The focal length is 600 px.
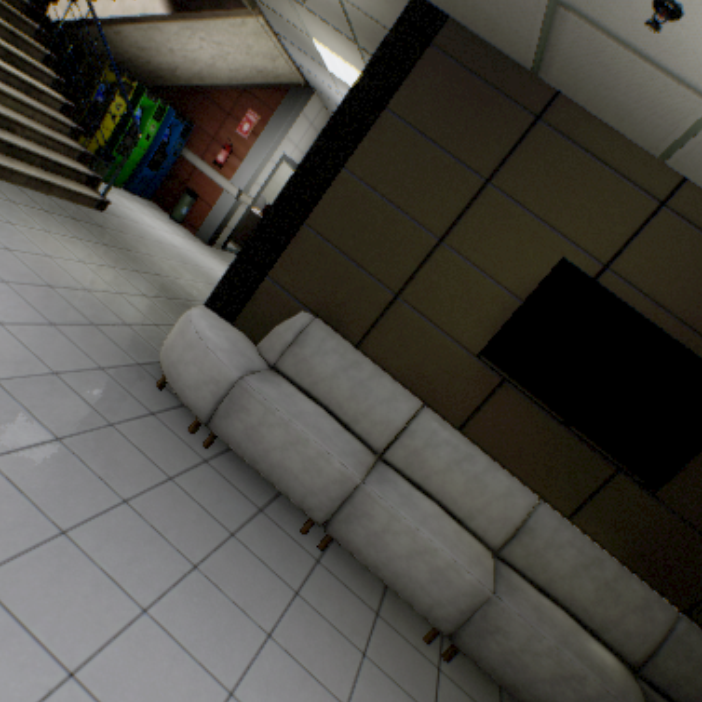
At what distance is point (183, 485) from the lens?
345 centimetres

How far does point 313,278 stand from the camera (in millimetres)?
4757

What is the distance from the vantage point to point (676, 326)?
4319 millimetres

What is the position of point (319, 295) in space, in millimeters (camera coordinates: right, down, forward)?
(-275, -417, 4753)

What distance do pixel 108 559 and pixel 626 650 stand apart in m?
3.58

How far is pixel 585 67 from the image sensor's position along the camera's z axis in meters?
3.87

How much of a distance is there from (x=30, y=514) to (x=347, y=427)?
2.48 m

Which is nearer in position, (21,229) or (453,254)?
(453,254)

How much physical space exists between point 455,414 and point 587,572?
55.7 inches

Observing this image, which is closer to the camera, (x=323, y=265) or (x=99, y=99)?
(x=323, y=265)

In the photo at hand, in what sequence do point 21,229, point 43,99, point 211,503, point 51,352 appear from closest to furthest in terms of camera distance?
1. point 211,503
2. point 51,352
3. point 21,229
4. point 43,99

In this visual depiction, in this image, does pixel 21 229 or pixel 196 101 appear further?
pixel 196 101

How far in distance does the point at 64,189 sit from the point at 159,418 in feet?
14.6

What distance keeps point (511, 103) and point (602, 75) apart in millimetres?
750

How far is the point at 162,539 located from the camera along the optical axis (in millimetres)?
2872

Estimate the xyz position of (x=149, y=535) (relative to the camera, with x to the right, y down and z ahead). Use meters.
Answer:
(-1.02, 0.93, 2.83)

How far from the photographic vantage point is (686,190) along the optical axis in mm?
4292

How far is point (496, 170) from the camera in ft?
14.8

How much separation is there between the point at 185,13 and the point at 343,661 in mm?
8486

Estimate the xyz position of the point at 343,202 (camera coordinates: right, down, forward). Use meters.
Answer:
(-0.09, -1.11, 4.70)

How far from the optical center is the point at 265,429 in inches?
155

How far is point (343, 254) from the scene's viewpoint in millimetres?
4712

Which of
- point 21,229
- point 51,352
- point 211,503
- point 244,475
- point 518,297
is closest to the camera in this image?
point 211,503
